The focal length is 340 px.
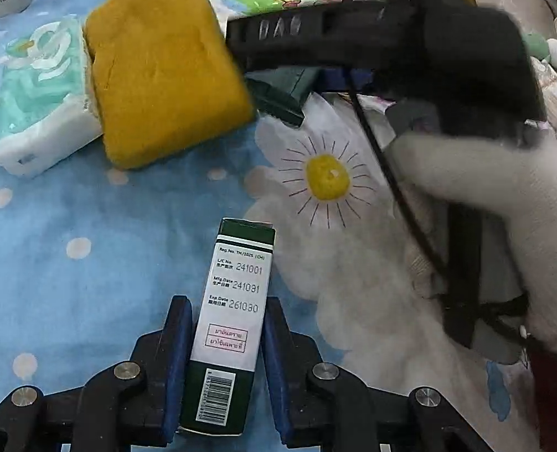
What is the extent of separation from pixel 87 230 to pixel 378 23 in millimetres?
135

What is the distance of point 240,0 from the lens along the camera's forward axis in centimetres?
27.9

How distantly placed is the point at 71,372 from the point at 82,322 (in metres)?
0.019

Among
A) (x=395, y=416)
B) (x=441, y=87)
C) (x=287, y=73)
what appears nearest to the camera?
(x=395, y=416)

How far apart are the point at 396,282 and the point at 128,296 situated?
12.2cm

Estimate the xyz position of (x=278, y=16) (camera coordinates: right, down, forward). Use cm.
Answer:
(0.3, -8.3, 11.8)

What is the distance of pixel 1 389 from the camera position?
7.9 cm

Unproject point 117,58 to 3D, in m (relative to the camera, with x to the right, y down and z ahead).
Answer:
(-0.067, -0.073, 0.123)

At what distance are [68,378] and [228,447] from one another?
6.0cm

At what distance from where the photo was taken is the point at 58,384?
89mm

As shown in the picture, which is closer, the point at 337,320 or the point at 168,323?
the point at 168,323

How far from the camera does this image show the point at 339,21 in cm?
10.4

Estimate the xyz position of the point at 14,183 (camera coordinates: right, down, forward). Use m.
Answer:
(-0.119, -0.020, 0.120)

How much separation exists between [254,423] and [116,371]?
57 millimetres

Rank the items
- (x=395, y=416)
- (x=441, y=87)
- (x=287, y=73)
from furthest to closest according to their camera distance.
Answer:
1. (x=287, y=73)
2. (x=441, y=87)
3. (x=395, y=416)

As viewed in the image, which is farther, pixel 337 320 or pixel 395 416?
pixel 337 320

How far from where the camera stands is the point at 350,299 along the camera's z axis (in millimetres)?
148

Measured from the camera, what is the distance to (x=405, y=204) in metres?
0.140

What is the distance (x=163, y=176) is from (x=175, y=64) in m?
0.053

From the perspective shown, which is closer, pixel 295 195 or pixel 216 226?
pixel 216 226

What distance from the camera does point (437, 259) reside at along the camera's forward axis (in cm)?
13.2

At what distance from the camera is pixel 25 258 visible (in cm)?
10.8

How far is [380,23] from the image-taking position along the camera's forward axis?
9.6cm
